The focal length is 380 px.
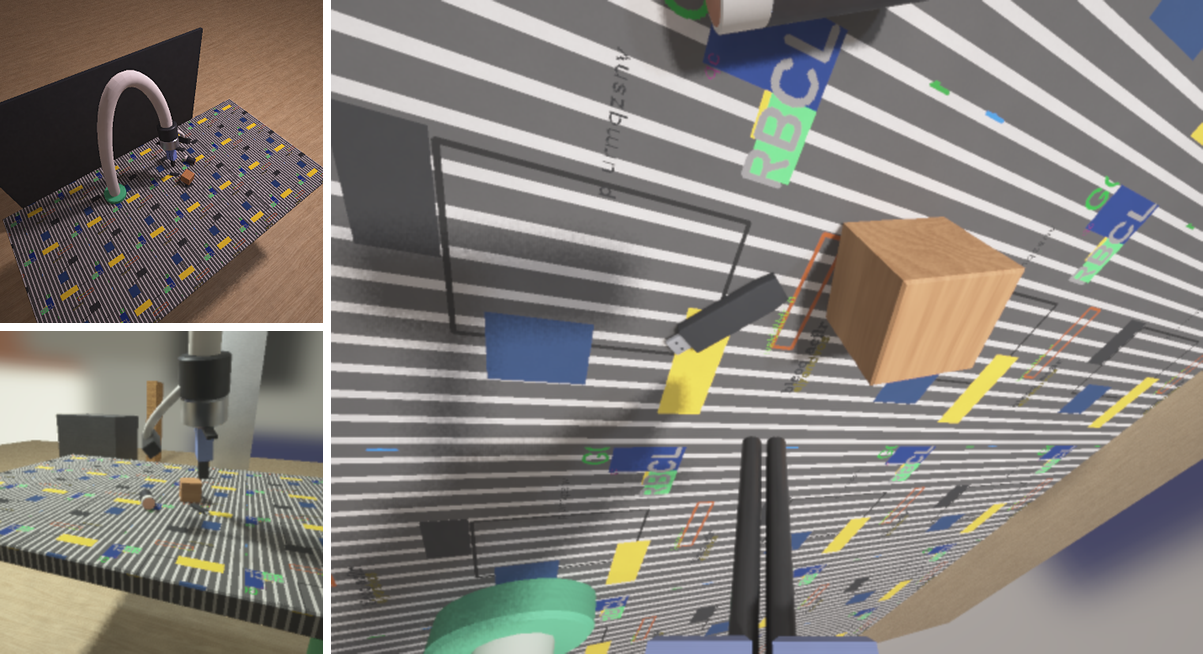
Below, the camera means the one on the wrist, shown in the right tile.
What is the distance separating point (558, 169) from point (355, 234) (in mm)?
54

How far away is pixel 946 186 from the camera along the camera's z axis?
13.6cm

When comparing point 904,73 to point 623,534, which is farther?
point 623,534

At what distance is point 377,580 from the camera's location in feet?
0.617

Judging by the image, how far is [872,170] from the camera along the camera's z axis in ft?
0.410

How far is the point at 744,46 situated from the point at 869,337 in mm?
89

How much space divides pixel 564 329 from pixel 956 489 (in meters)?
0.330

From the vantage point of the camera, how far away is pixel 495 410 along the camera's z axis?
14.4 centimetres

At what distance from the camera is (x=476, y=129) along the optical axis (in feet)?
0.300

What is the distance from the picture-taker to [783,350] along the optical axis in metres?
0.165

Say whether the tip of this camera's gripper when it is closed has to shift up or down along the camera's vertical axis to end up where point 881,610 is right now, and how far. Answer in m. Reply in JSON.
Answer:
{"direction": "down", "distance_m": 0.368}

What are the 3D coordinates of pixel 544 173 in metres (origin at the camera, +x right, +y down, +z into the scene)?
(-0.059, -0.041, 0.101)

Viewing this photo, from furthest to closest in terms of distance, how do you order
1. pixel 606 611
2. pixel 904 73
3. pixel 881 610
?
1. pixel 881 610
2. pixel 606 611
3. pixel 904 73

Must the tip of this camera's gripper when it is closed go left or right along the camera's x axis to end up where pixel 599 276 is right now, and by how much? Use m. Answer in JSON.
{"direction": "left", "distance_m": 0.053}

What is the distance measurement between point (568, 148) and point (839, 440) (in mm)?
193

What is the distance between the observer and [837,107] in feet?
0.360

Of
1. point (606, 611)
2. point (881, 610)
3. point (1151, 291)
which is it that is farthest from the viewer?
point (881, 610)

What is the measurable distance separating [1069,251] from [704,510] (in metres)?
0.238

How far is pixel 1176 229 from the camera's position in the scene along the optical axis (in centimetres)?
18.6

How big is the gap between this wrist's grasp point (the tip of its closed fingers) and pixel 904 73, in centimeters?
11.5

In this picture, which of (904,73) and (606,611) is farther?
(606,611)

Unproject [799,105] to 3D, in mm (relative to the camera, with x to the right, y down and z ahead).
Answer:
(9, -63, 107)

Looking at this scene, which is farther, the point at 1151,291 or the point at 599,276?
the point at 1151,291

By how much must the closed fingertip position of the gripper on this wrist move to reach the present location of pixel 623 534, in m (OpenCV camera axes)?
(-0.084, 0.089, 0.127)

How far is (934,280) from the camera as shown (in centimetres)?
10.5

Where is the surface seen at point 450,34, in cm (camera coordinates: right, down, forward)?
(-6.7, -6.2, 8.1)

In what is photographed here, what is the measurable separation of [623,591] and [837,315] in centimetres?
26.3
